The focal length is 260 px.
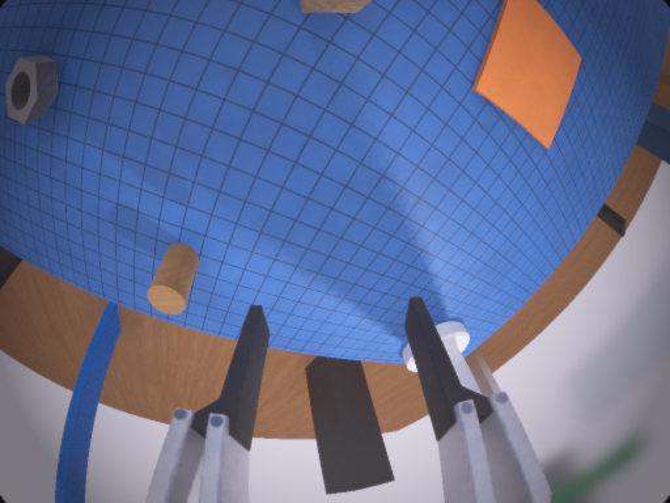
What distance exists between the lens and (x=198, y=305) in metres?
0.192

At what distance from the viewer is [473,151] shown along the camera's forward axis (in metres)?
0.152

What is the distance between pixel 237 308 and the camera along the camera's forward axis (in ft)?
0.661

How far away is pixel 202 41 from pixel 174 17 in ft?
0.078

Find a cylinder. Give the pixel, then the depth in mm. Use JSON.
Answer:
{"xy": [173, 279], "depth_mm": 130}

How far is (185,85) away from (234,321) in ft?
0.611

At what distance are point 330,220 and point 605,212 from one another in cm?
165.7

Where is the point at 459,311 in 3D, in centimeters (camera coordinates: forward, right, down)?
(27.1, 14.6, 7.0)

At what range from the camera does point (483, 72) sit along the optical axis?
11.4cm

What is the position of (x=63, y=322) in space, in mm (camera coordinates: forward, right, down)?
(1208, -2241, 589)

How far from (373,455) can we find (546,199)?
1680 millimetres

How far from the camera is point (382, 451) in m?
1.286

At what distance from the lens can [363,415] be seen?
57.60 inches

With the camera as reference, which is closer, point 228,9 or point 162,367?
point 228,9

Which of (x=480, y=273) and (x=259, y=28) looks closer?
(x=259, y=28)

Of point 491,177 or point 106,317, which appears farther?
point 106,317

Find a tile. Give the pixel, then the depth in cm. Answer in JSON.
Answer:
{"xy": [529, 68], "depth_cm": 11.1}

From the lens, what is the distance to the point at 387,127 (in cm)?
13.6

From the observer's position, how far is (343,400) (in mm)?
1502
